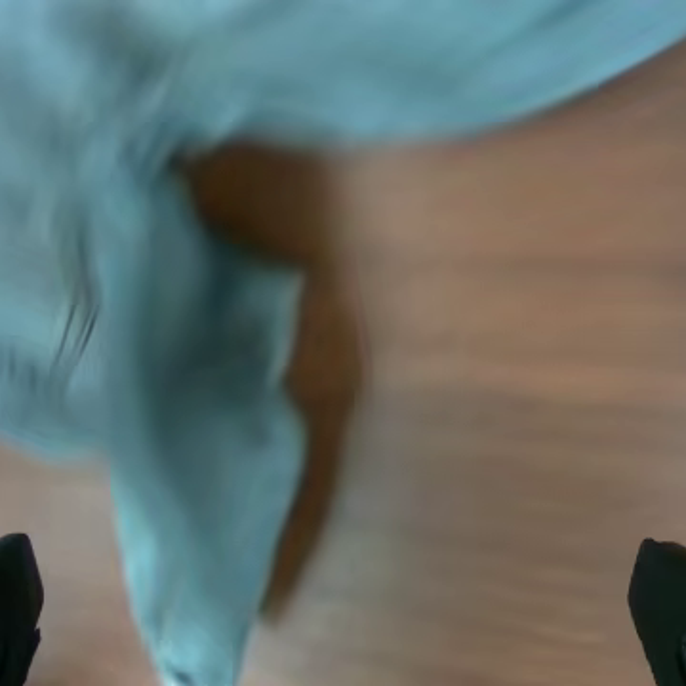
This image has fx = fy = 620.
**Question:** Align with the shorts @ (31, 227): left or right?
**Answer:** left

**Question:** Looking down the gripper's axis, how far ahead of the tips is the shorts @ (31, 227) in cm? Just the number.
**Answer:** 22.0

